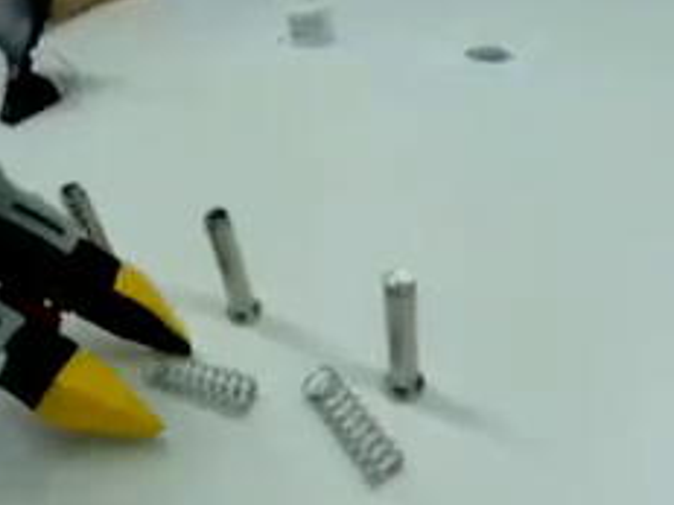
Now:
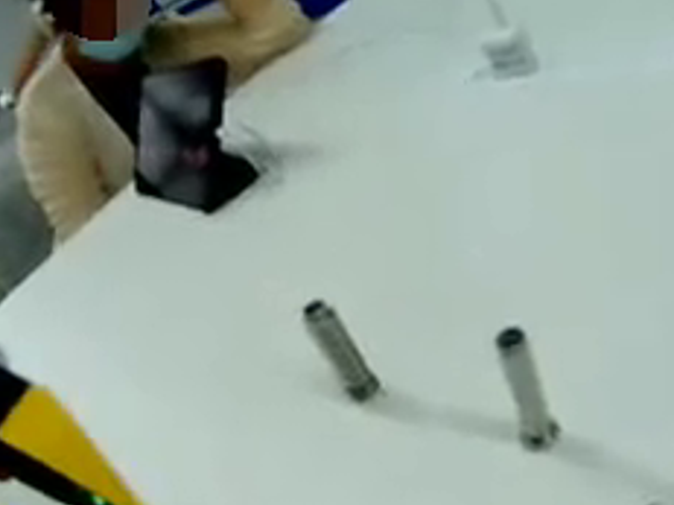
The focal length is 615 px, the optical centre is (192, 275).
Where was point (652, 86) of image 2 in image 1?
[431, 72]
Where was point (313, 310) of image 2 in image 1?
[69, 190]
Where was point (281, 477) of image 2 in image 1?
hidden
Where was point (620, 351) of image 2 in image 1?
[329, 259]
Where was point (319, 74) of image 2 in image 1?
[139, 20]
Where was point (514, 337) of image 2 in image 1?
[220, 216]
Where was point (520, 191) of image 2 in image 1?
[280, 133]
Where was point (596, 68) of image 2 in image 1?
[385, 49]
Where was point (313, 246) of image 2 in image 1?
[91, 158]
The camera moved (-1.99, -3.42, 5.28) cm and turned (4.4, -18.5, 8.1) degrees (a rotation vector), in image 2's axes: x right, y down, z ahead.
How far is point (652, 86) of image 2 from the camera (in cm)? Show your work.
In image 1: (431, 72)
Lens distortion: too large to triangulate
Depth ≈ 31.9 cm
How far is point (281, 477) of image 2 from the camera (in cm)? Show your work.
In image 1: hidden, so can't triangulate
Depth ≈ 27.8 cm
